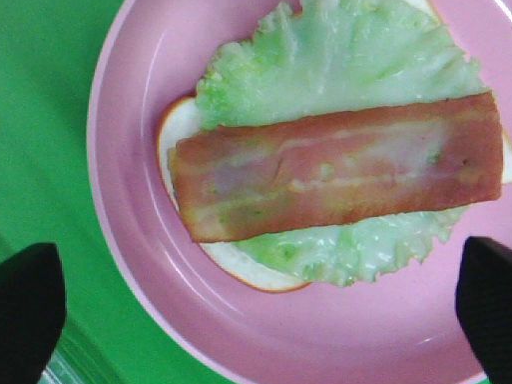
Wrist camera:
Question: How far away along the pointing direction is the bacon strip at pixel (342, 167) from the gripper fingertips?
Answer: 6.3 cm

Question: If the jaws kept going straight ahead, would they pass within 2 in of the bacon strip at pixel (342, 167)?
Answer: Yes

